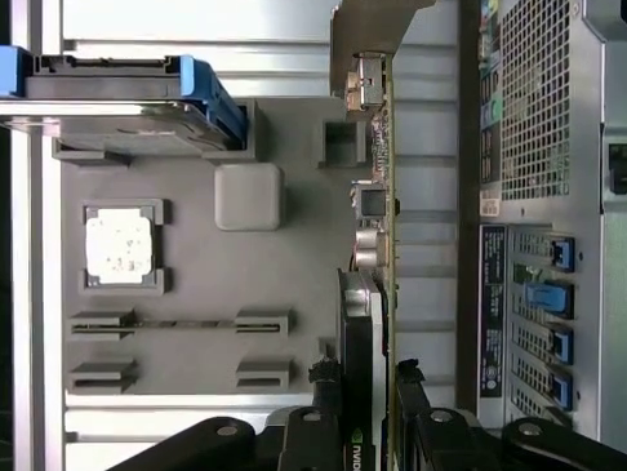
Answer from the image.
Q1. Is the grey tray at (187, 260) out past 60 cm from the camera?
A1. No

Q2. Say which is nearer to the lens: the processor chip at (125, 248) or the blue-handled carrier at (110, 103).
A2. The blue-handled carrier

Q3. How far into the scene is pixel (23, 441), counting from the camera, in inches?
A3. 14.8 in

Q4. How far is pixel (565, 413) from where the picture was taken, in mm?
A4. 223 mm

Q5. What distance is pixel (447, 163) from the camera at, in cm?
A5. 36.0 cm

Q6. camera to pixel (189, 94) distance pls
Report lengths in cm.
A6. 20.0 cm

